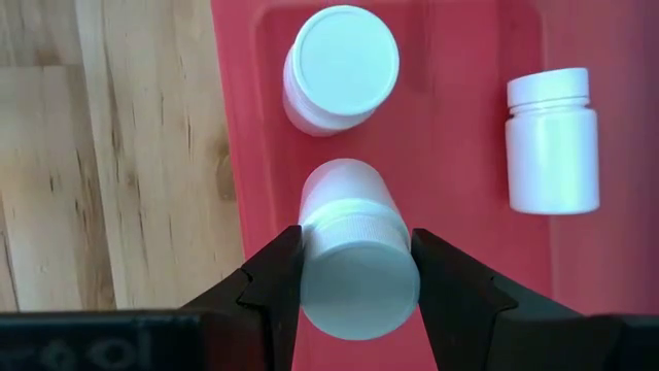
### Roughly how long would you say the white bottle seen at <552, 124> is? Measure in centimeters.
6.9 centimeters

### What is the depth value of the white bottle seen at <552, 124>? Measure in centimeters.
15.8 centimeters

